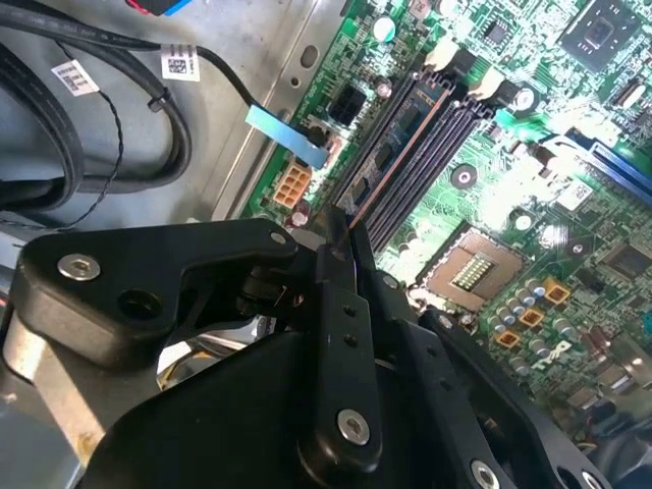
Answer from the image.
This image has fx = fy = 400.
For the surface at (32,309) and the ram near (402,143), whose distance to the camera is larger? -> the ram near (402,143)
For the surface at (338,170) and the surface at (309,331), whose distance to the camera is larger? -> the surface at (338,170)
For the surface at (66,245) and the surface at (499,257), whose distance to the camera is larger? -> the surface at (499,257)
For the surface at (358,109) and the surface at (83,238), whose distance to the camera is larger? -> the surface at (358,109)
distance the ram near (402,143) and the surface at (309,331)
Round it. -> ~4 in
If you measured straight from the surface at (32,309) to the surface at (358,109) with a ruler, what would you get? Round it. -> ~5 in
